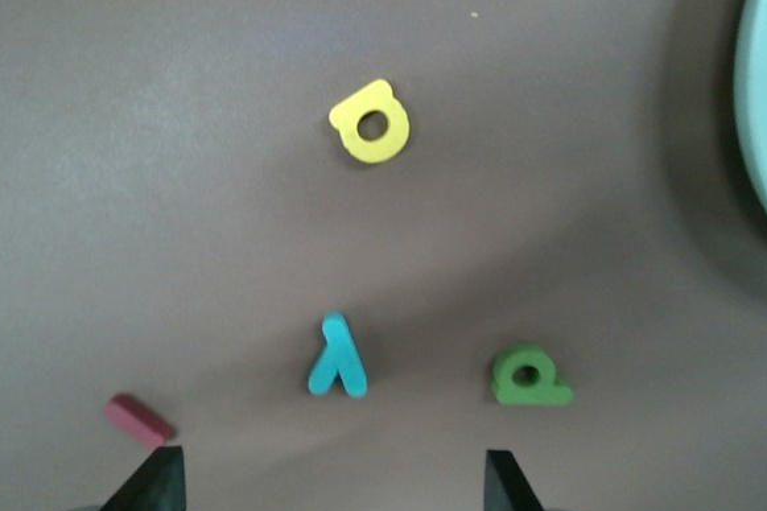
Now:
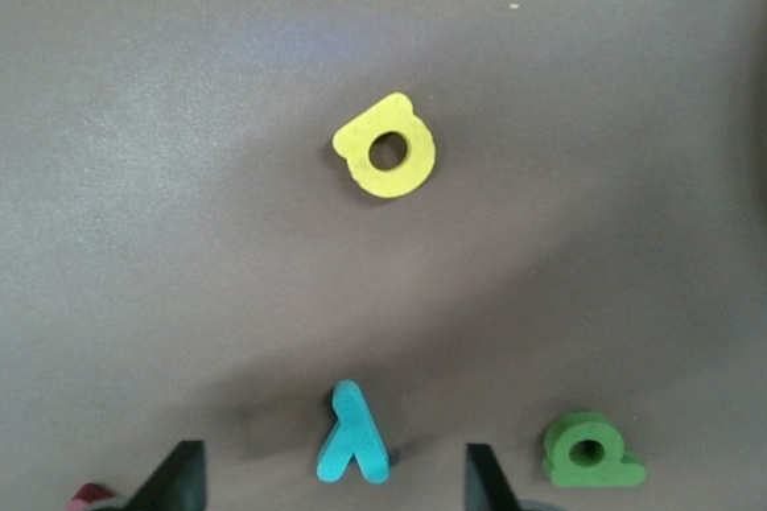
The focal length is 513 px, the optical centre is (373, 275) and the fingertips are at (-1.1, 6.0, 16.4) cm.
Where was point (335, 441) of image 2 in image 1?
[323, 361]
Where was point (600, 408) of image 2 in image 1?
[537, 340]
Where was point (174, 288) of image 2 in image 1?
[197, 232]
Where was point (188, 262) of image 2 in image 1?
[209, 211]
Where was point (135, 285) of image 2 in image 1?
[165, 229]
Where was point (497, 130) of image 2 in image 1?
[459, 112]
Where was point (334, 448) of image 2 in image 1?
[322, 366]
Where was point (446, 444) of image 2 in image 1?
[414, 367]
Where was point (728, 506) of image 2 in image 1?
[639, 425]
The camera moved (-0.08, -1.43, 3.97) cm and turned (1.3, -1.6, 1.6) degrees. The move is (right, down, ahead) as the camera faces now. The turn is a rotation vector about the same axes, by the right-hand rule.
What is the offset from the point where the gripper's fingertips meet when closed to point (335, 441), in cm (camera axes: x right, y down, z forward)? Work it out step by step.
Match in image 1: (323, 361)
Lens distortion: small
Corrected for the turn = (323, 361) rotated by (-1.3, 1.6, -1.6) degrees = (340, 374)
Parallax in y = 374 − 441 = -67 px
Pixels from centre = 374 − 275 = 99 px
Depth = (focal length × move down − pixels from centre × move ahead) / parallax = (513 × (-1.43) − 99 × 3.97) / (-67) = (-733.59 − 393.03) / (-67) = -1126.62 / (-67) = 16.8 cm
Right of the camera = (x − centre x) × depth / focal length = (335 − 373) × 16.8 / 513 = -1.2 cm
Down from the camera = (y − centre y) × depth / focal length = (441 − 275) × 16.8 / 513 = 5.4 cm
From the fingertips = (right, down, depth) − fingertips = (-1.2, 5.4, 16.8) − (-1.1, 6.0, 16.4) = (-0.1, -0.6, 0.4) cm
If I closed now, would that point be between the fingertips? maybe
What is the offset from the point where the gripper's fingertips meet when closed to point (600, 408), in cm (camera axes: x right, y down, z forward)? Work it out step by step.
Match in image 1: (537, 340)
Lens distortion: small
Corrected for the turn = (537, 340) rotated by (-1.3, 1.6, -1.6) degrees = (555, 348)
Parallax in y = 348 − 408 = -60 px
Pixels from centre = 348 − 275 = 73 px
Depth = (focal length × move down − pixels from centre × move ahead) / parallax = (513 × (-1.43) − 73 × 3.97) / (-60) = (-733.59 − 289.81) / (-60) = -1023.4 / (-60) = 17.1 cm
Right of the camera = (x − centre x) × depth / focal length = (600 − 373) × 17.1 / 513 = 7.6 cm
Down from the camera = (y − centre y) × depth / focal length = (408 − 275) × 17.1 / 513 = 4.4 cm
From the fingertips = (right, down, depth) − fingertips = (7.6, 4.4, 17.1) − (-1.1, 6.0, 16.4) = (8.7, -1.6, 0.7) cm
If I closed now, would that point be between the fingertips? no
